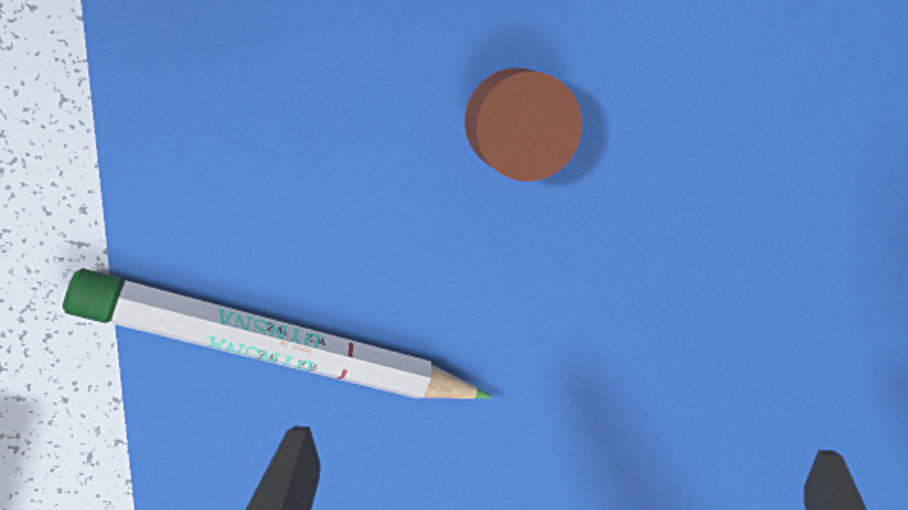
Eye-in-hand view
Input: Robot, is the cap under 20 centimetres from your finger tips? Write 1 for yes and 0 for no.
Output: 1
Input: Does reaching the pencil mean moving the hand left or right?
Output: left
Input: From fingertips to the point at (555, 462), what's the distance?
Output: 10.5 centimetres
